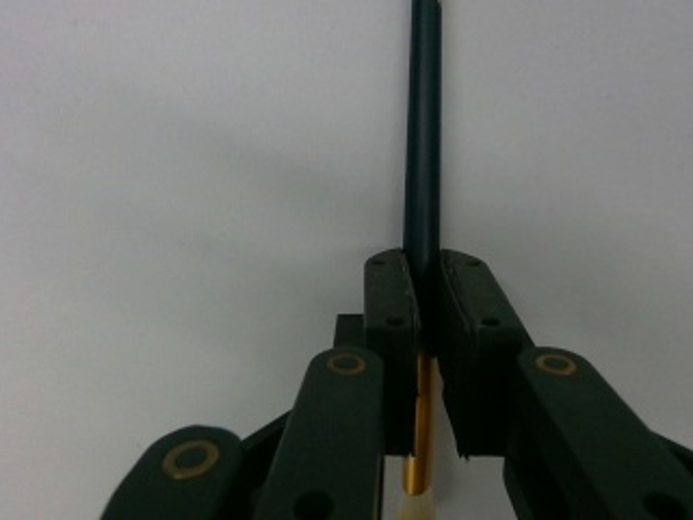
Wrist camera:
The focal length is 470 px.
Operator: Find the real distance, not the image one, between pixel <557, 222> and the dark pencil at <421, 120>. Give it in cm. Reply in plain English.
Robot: The direct distance between pixel <557, 222> and the dark pencil at <421, 120> works out to 4.0 cm.
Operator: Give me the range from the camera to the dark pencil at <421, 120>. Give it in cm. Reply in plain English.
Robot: From where the picture was taken, the dark pencil at <421, 120> is about 9.7 cm away.
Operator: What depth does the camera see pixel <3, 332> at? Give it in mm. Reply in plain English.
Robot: Relative to the camera, pixel <3, 332> sits at a depth of 122 mm.
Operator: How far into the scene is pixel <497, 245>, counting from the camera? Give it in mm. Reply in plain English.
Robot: In this image, the depth of pixel <497, 245> is roughly 107 mm.
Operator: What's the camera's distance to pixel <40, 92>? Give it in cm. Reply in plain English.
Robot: Seen from the camera, pixel <40, 92> lies at a depth of 11.3 cm.
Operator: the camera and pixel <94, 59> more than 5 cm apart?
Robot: Yes.
